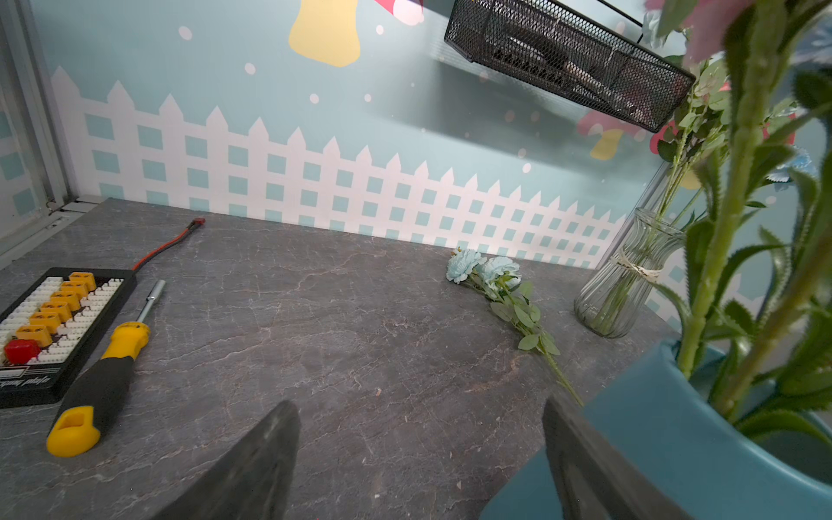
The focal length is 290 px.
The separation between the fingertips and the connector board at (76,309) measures 37.6 cm.
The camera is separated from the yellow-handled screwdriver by 21.2 cm.
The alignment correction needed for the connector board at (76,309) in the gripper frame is 32.8 cm to the left and 8.3 cm down.
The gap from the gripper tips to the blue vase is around 11.3 cm.
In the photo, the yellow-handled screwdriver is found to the left of the gripper.
